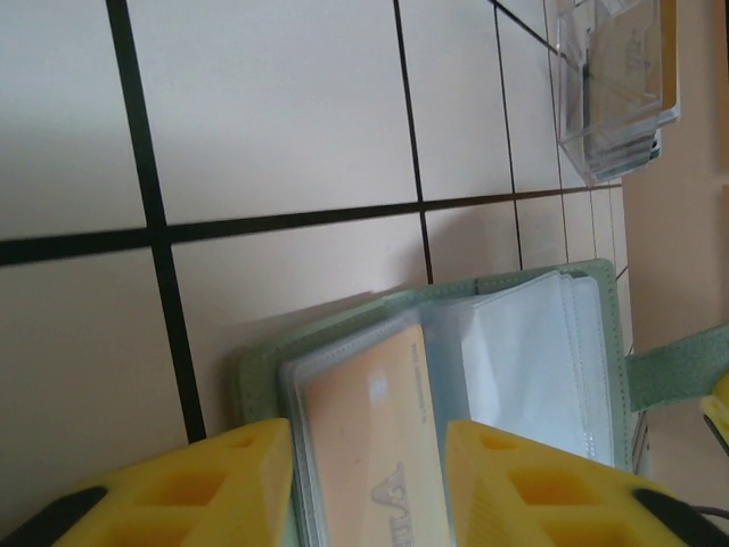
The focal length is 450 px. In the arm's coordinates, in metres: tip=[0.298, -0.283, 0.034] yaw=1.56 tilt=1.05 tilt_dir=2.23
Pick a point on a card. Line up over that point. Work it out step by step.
Card: pixel (365, 445)
Where the gripper would land: (316, 430)
Error right in the picture ≈ 0.018 m
Error up in the picture ≈ -0.007 m
Picture right, in the arm's axes = (cos(yaw), sin(yaw)) = (cos(1.56), sin(1.56)) = (0.011, 1.000)
Picture up, in the arm's axes = (-sin(yaw), cos(yaw)) = (-1.000, 0.011)
Move = error right × picture right + error up × picture up = 0.018 × (0.011, 1.000) + (-0.007) × (-1.000, 0.011) = (0.007, 0.018) m
Goal = tip + move = (0.298, -0.283) + (0.007, 0.018) = (0.305, -0.265) m
Distance to move = √(0.007² + 0.018²) = 0.019 m
Lined up to begin with (within 0.02 m)? 0.019 < 0.02, so yes
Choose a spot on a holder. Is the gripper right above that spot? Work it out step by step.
Holder: pixel (264, 382)
Where the gripper would land: (316, 430)
Error right in the picture ≈ -0.009 m
Error up in the picture ≈ 0.012 m
Picture right, in the arm's axes = (cos(yaw), sin(yaw)) = (cos(1.56), sin(1.56)) = (0.011, 1.000)
Picture up, in the arm's axes = (-sin(yaw), cos(yaw)) = (-1.000, 0.011)
Move = error right × picture right + error up × picture up = -0.009 × (0.011, 1.000) + 0.012 × (-1.000, 0.011) = (-0.012, -0.009) m
Goal = tip + move = (0.298, -0.283) + (-0.012, -0.009) = (0.286, -0.292) m
Distance to move = √((-0.012)² + (-0.009)²) = 0.015 m
Lined up (within 0.02 m)? 0.015 < 0.02, so yes
